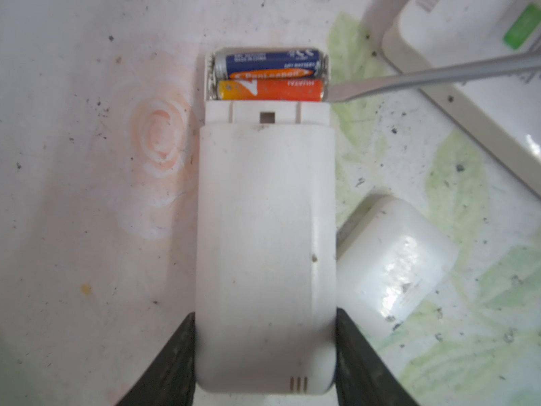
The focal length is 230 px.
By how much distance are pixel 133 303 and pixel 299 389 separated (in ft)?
0.302

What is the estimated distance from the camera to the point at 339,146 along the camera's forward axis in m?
0.106

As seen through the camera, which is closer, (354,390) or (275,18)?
(354,390)

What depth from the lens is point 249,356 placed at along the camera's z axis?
81 millimetres

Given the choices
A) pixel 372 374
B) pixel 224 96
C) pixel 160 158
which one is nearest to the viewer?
pixel 372 374

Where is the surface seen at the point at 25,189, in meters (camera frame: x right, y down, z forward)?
(-0.129, -0.007, 0.118)

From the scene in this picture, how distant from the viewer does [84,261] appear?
12.0cm

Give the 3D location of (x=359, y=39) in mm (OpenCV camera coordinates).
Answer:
(40, -68, 100)

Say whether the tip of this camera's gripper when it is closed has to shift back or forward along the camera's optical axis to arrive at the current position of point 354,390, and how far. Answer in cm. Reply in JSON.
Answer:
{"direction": "back", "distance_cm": 1.7}

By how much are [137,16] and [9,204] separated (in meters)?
0.115

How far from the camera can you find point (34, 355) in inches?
5.06

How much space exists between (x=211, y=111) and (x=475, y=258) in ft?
0.438

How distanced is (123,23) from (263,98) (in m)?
0.081

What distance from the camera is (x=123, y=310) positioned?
0.400 feet

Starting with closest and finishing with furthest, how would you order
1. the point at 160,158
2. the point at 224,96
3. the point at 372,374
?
1. the point at 372,374
2. the point at 224,96
3. the point at 160,158

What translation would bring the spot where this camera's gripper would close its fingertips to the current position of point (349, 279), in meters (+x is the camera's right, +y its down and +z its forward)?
(0.038, -0.016, 0.008)

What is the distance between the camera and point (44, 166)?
11.6 centimetres

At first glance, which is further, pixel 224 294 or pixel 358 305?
pixel 358 305

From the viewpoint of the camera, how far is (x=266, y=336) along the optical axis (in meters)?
0.081

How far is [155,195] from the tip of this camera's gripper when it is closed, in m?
0.078

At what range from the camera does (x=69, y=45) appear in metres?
0.108

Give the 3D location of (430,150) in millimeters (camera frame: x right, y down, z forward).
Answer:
(73, -22, 104)

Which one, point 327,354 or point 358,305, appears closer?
point 327,354

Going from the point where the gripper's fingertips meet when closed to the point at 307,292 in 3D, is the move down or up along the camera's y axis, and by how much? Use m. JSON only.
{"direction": "up", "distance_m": 0.018}

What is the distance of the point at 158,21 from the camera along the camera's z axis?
10.4 cm

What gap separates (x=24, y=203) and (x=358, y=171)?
172mm
